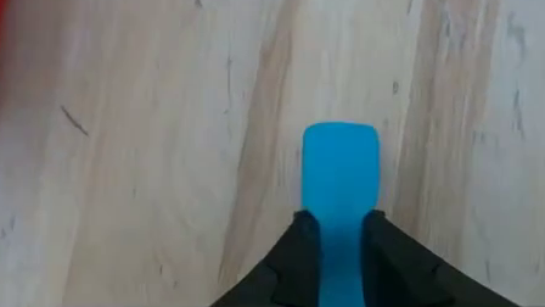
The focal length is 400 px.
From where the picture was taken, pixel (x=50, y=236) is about 13cm away.
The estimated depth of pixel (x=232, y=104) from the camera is 13cm.
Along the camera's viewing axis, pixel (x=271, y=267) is 7cm out.
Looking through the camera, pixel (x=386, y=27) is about 12cm away.
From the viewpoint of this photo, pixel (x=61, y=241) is 13cm away.
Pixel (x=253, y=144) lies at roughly 12cm from the camera.
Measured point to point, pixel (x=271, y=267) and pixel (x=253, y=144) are 6cm apart.
